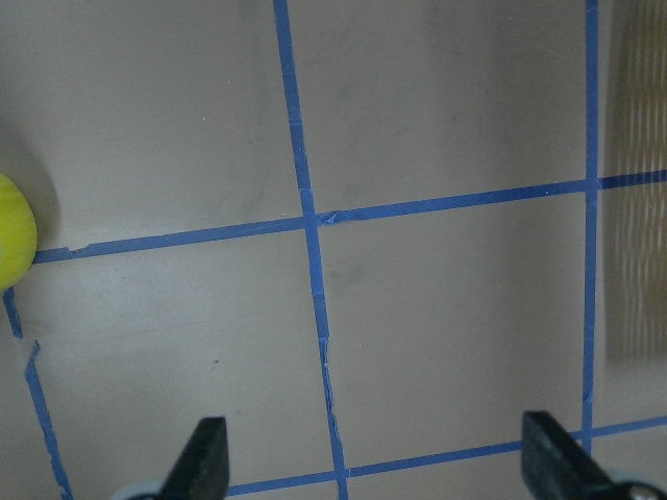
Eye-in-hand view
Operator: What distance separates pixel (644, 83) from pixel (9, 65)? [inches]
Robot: 18.9
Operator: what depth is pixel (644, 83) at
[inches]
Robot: 15.1
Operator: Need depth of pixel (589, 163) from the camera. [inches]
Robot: 15.6
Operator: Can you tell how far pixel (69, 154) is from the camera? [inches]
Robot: 14.1
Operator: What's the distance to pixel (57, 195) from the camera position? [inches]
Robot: 14.3
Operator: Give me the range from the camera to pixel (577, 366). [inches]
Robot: 17.4
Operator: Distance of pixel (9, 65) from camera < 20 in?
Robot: Yes
